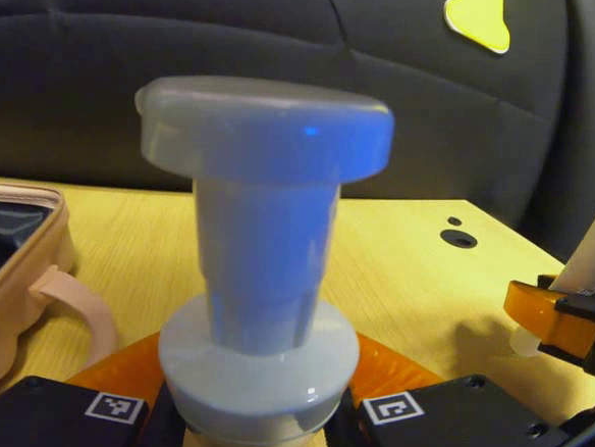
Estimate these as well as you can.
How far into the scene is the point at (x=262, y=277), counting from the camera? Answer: roughly 0.064 meters
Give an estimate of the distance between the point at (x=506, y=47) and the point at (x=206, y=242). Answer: roughly 0.564 meters
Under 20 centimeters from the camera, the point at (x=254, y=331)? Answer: yes
